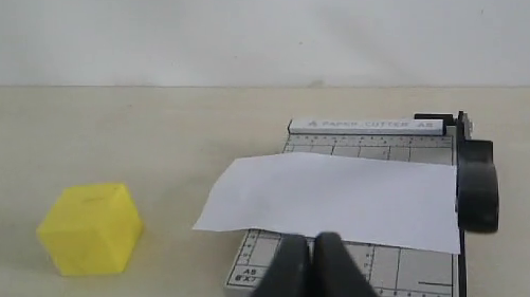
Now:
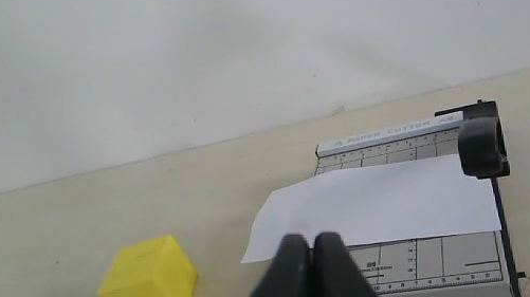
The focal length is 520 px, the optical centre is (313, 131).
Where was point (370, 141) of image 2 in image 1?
[346, 129]
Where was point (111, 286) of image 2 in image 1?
[52, 227]
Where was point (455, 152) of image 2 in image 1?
[428, 162]
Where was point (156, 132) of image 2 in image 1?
[122, 63]
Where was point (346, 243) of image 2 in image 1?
[304, 233]
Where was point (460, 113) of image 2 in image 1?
[440, 122]
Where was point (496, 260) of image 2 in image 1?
[450, 284]
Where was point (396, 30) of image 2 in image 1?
[393, 18]
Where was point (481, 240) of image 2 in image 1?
[439, 260]
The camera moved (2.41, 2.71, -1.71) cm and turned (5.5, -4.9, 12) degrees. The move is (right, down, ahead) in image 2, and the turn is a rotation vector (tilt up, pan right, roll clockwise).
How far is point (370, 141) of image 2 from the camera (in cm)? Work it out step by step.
Same point in image 1: (346, 129)
Lens distortion: small
Corrected for the turn = (346, 129) rotated by (-5.5, 4.9, -12) degrees = (395, 167)
Disparity in y = 167 − 141 = 26 px
Pixels from centre = 167 − 131 = 36 px
Depth = (focal length × move down − pixels from centre × move ahead) ÷ disparity = (520 × 2.71 − 36 × (-1.71)) ÷ 26 = (1409.2 − (-61.56)) ÷ 26 = 1470.76 ÷ 26 = 56.6 cm
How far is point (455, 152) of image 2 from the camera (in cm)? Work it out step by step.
Same point in image 1: (428, 162)
Lens distortion: small
Corrected for the turn = (428, 162) rotated by (-5.5, 4.9, -12) degrees = (486, 183)
Disparity in x = 486 − 455 = 31 px
Pixels from centre = 486 − 313 = 173 px
Depth = (focal length × move right − pixels from centre × move ahead) ÷ disparity = (520 × 2.41 − 173 × (-1.71)) ÷ 31 = (1253.2 − (-295.83)) ÷ 31 = 1549.03 ÷ 31 = 50.0 cm
